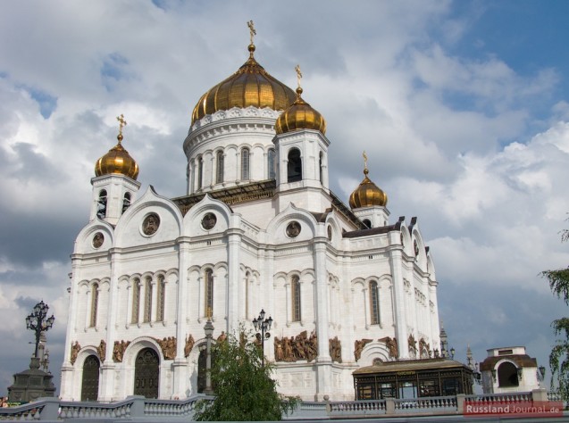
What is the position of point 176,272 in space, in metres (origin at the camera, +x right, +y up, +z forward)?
(-5.57, -3.16, 32.03)

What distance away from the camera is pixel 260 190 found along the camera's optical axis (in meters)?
36.1

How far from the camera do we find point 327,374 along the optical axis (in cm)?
2925

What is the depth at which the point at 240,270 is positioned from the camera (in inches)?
1211

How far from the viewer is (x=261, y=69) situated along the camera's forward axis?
44.4m

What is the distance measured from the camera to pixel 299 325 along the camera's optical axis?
3106 cm

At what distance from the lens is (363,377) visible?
2638 centimetres

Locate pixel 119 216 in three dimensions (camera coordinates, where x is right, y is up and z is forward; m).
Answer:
(-10.13, -0.30, 38.06)

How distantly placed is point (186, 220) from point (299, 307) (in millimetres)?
7387

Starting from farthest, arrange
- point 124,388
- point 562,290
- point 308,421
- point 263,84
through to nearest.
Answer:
point 263,84 → point 124,388 → point 562,290 → point 308,421

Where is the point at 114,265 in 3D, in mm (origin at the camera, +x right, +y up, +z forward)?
(-9230, -2939, 33781)

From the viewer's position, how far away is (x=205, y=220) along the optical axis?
106 feet

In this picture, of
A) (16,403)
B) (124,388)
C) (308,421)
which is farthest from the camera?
(124,388)

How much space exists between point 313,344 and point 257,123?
16.0m

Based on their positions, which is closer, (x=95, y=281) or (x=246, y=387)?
(x=246, y=387)

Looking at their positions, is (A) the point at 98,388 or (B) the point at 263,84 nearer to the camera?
(A) the point at 98,388

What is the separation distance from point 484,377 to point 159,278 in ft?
72.6

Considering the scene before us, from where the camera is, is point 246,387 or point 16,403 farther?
point 16,403

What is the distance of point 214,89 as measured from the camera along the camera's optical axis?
4228cm

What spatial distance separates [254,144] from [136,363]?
15663 millimetres

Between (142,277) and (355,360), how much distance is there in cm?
1200

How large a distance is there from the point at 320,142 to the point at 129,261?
12.5 m

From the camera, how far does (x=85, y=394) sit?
32812 mm
